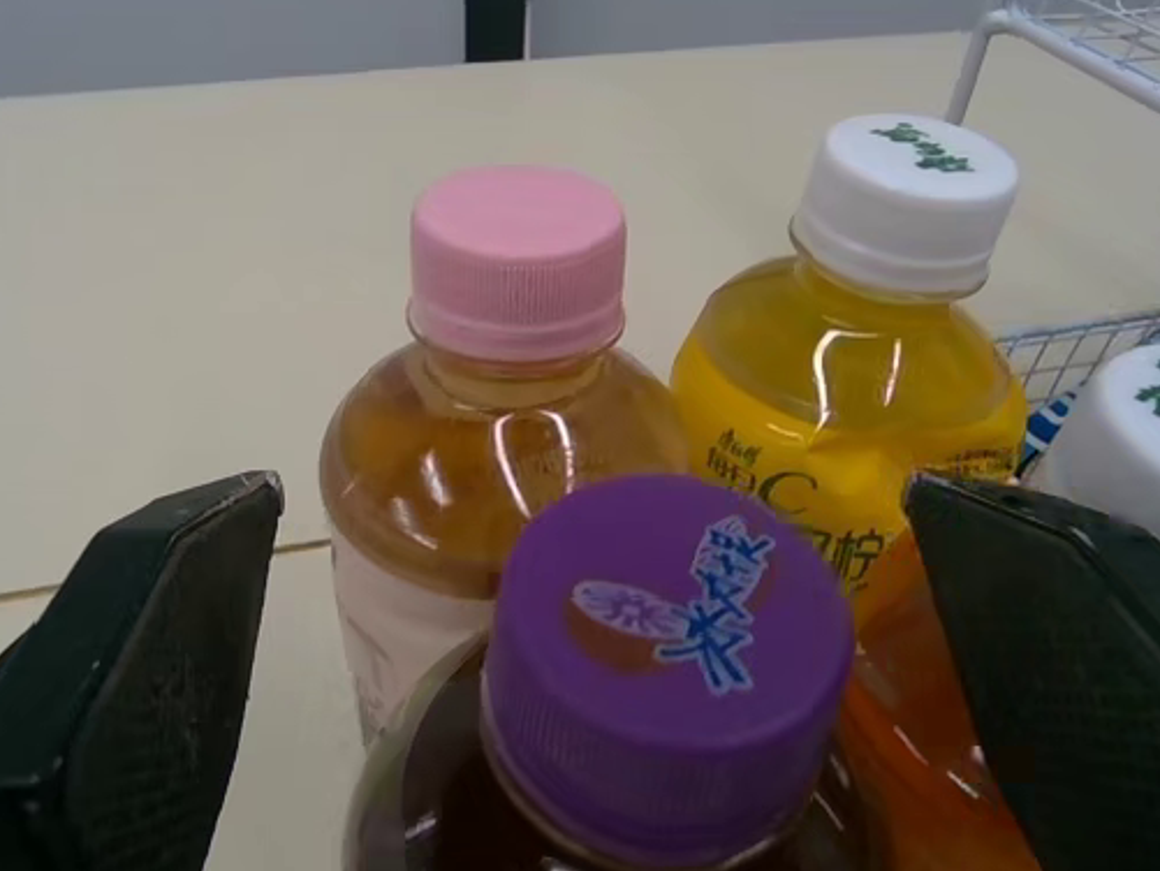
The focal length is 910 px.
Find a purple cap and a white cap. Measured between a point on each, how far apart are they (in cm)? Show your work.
Purple cap: at (667, 661), depth: about 6.5 cm
White cap: at (911, 193), depth: about 12.6 cm
Gap across the image: about 6.5 cm
Depth gap = 12.6 - 6.5 = 6.1 cm
Total distance = sqrt(gap across the image^2 + depth gap^2) = sqrt(6.5^2 + 6.1^2) = 8.9 cm
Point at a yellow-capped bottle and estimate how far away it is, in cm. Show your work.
Pixel: (832, 376)
Edge pixels: (776, 261), (1021, 437)
Apparent size = sqrt((1021 - 776)^2 + (437 - 261)^2) = 302 px
Physical size: about 5.0 cm
Distance from the camera = focal length * physical size / apparent size = 910 * 5.0 / 302 = 15.1 cm
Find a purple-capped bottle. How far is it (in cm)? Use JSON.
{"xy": [612, 788], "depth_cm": 6.4}
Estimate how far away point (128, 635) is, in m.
0.064
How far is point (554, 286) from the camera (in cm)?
11.5
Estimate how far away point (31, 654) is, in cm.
6.3
